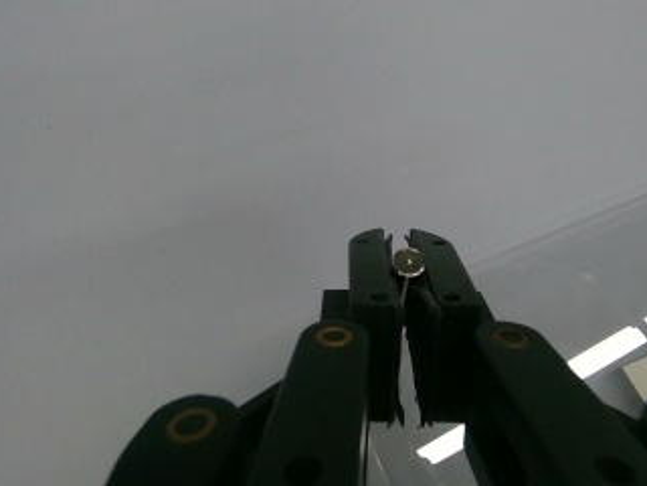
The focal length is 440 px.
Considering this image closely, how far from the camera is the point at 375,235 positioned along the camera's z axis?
0.11 meters

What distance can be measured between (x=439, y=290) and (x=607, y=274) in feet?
0.35

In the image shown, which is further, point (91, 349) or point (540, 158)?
point (540, 158)

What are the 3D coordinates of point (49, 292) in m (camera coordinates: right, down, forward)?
(-0.086, 0.016, 0.143)

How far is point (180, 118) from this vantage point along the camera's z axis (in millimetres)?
164

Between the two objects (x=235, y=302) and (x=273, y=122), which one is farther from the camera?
(x=273, y=122)

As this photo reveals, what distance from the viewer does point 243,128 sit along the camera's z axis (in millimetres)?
164

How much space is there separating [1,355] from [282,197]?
97mm

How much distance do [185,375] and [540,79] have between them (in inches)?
6.95

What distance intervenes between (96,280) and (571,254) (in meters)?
0.16

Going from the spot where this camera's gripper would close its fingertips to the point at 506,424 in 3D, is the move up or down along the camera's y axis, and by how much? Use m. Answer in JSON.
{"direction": "down", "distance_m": 0.018}

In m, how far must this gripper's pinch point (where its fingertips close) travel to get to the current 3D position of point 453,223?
0.05

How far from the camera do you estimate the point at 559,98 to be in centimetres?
17.5

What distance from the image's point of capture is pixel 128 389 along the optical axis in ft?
0.44

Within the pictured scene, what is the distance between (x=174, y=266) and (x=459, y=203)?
0.10m

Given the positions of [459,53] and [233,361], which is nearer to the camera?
[233,361]

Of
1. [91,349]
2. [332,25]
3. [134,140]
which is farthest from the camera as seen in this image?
[332,25]

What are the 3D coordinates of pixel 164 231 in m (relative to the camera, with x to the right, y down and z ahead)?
(-0.053, -0.004, 0.150)

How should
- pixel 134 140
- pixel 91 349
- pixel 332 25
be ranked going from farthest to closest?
pixel 332 25 → pixel 134 140 → pixel 91 349

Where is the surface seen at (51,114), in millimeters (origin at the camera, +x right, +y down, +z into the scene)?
(-97, -46, 162)

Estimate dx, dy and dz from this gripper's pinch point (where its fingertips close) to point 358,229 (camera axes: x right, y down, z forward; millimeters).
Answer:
(-5, -12, 41)

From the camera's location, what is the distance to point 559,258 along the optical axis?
153mm

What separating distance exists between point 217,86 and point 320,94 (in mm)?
39

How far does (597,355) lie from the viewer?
14.3 centimetres

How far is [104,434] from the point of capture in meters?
0.13

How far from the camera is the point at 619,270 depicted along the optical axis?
153 mm

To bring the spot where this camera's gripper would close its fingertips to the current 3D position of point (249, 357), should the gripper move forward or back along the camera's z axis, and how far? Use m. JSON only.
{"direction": "forward", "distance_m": 0.026}
